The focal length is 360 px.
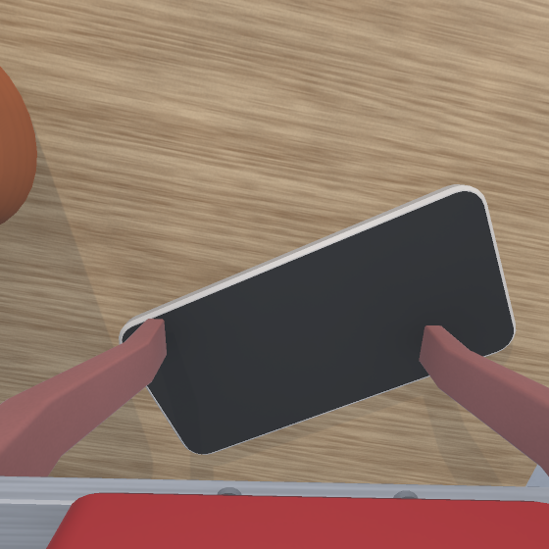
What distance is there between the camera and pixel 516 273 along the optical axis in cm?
15.3

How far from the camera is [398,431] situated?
7.09 inches

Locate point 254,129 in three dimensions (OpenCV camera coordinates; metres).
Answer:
(-0.008, -0.054, 0.134)

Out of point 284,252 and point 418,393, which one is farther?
point 418,393

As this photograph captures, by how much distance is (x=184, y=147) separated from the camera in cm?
13.6

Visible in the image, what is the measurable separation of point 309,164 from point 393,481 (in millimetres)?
168

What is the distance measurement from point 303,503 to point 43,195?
0.143 meters

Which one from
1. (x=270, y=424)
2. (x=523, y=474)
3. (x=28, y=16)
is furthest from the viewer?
(x=523, y=474)

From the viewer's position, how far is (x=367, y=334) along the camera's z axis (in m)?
0.153

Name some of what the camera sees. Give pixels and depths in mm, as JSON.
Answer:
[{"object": "phone", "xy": [329, 321], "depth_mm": 151}]

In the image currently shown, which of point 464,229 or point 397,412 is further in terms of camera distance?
point 397,412

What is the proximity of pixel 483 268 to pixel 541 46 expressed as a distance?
8.0 centimetres

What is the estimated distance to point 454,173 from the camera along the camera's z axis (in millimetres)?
140

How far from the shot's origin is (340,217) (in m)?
0.145

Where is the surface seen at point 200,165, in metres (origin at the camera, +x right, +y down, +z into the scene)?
(-0.028, -0.042, 0.138)

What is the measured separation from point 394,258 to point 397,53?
0.073 meters

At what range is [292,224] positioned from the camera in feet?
0.479

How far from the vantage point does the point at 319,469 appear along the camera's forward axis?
0.187 m
